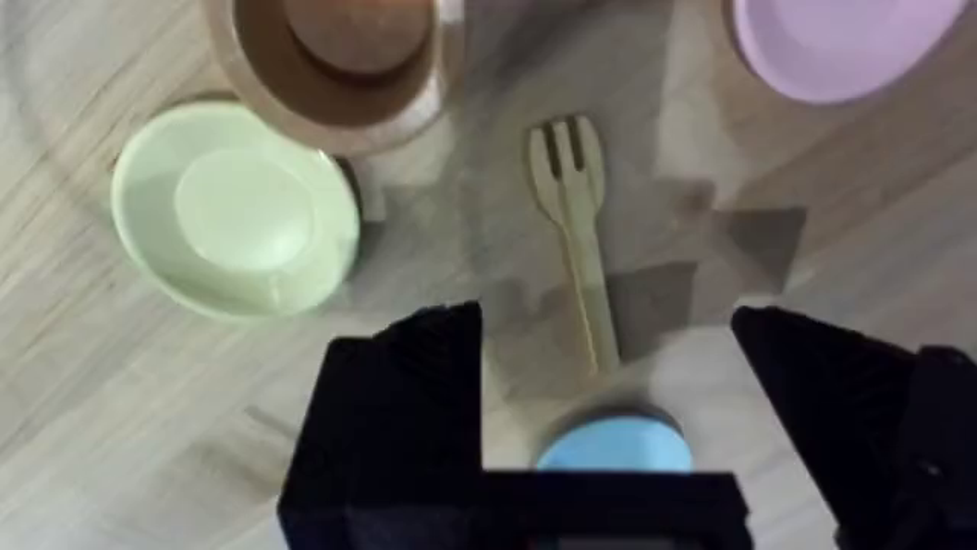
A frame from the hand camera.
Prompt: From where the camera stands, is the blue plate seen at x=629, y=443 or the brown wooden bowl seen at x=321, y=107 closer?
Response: The brown wooden bowl

